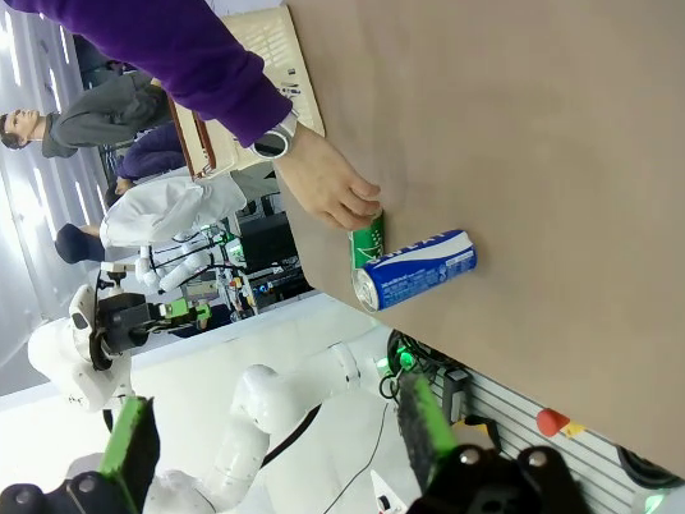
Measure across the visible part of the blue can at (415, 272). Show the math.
Actual size ≈ 4.9 cm
Edges: (405, 247), (423, 290)
Apparent size = √((423 - 405)² + (290 - 247)²) = 47 px
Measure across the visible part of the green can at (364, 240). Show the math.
Actual size ≈ 4.8 cm
Edges: (350, 241), (382, 239)
Apparent size = √((382 - 350)² + (241 - 239)²) = 32 px
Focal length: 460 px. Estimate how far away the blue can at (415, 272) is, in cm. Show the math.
Distance = focal length · actual size / apparent size = 460 · 4.9 / 47 = 48.0 cm
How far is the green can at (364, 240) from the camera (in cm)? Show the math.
Distance = focal length · actual size / apparent size = 460 · 4.8 / 32 = 69.0 cm
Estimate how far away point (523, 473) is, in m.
0.088
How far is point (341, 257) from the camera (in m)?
0.890
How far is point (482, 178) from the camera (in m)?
0.428
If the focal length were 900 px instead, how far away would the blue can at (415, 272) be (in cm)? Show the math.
Distance = focal length · actual size / apparent size = 900 · 4.9 / 47 = 93.8 cm
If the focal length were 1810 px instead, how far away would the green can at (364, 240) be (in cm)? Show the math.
Distance = focal length · actual size / apparent size = 1810 · 4.8 / 32 = 271.5 cm
